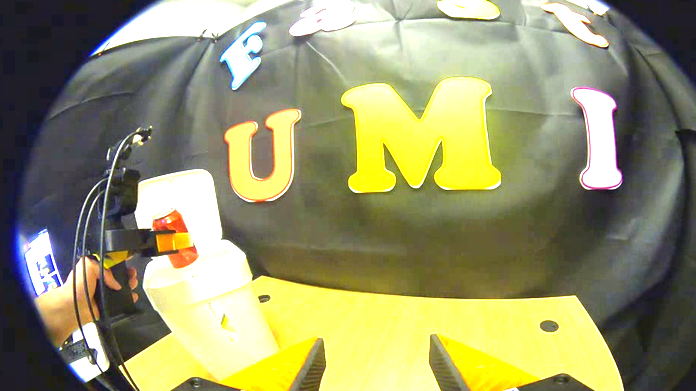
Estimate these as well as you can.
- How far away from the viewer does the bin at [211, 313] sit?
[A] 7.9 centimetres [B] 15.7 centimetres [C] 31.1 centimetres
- [C]
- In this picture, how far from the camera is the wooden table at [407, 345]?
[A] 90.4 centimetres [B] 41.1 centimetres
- [B]
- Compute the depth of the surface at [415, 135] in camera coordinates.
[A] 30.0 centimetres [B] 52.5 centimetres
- [B]
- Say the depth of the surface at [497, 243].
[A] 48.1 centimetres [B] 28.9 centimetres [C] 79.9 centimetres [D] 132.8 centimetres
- [A]
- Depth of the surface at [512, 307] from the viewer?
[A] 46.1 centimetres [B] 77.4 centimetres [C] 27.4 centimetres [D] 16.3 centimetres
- [A]
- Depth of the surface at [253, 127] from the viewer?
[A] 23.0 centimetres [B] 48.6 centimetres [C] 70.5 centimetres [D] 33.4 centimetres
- [C]
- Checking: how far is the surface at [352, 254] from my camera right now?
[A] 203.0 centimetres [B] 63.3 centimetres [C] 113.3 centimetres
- [B]
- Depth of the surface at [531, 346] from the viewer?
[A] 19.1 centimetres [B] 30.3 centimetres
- [B]
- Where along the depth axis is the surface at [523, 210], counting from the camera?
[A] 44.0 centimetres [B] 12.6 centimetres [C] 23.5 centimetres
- [A]
